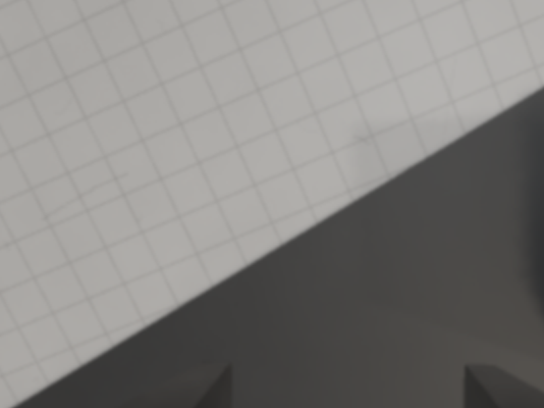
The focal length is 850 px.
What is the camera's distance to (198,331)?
0.934 ft

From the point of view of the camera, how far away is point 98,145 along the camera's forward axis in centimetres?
27.5

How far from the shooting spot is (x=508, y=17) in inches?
9.91

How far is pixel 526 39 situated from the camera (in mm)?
253

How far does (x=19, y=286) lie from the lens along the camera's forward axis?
289 millimetres

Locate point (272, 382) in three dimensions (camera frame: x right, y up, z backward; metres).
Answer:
(0.000, -0.060, -0.286)

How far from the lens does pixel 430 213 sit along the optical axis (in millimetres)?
267

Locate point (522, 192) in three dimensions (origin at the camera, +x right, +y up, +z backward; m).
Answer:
(0.079, 0.004, -0.262)

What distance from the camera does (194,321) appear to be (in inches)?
11.18

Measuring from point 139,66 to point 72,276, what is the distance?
7.4 cm

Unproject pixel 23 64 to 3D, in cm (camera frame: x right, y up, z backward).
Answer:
(-7.7, 4.4, -27.2)

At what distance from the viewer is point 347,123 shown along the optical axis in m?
0.26

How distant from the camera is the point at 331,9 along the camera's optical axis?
0.26 meters
